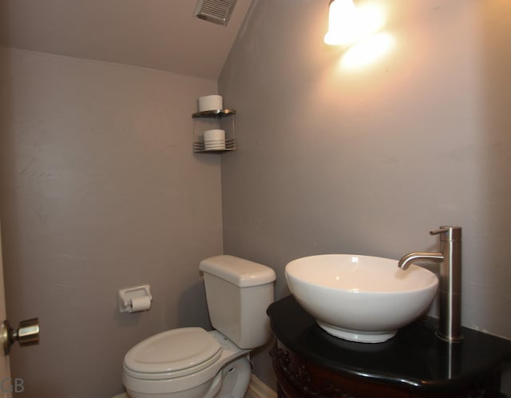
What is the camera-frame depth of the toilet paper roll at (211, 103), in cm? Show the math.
Edge pixels: (197, 104), (222, 101)
Real size across the view ≈ 15.7 cm
Size in pixels = √((222 − 197)² + (104 − 101)²) = 25 px
Focal length ≈ 300 px
Depth = focal length × real size / size in pixels = 300 × 15.7 / 25 = 188.4 cm
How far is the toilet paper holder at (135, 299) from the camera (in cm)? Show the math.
Edge pixels: (118, 302), (152, 296)
Real size across the view ≈ 19.5 cm
Size in pixels = √((152 − 118)² + (302 − 296)²) = 35 px
Depth = focal length × real size / size in pixels = 300 × 19.5 / 35 = 167.1 cm
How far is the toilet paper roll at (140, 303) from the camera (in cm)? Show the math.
Edge pixels: (130, 305), (151, 302)
Real size across the view ≈ 11.8 cm
Size in pixels = √((151 − 130)² + (305 − 302)²) = 21 px
Depth = focal length × real size / size in pixels = 300 × 11.8 / 21 = 168.6 cm
